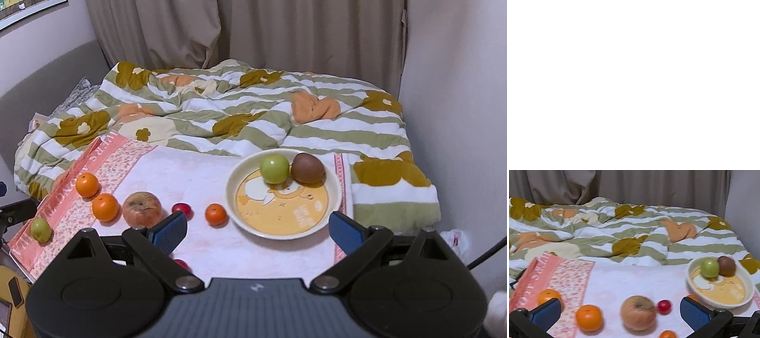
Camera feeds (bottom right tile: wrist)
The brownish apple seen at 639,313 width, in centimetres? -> about 7.2 centimetres
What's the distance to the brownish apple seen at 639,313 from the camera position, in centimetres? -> about 33.1 centimetres
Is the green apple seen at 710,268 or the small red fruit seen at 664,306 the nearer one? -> the small red fruit
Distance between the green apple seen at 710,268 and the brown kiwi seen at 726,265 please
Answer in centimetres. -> about 6.4 centimetres
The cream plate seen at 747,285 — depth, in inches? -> about 16.7 inches
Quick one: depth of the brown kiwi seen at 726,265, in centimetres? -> about 46.3 centimetres
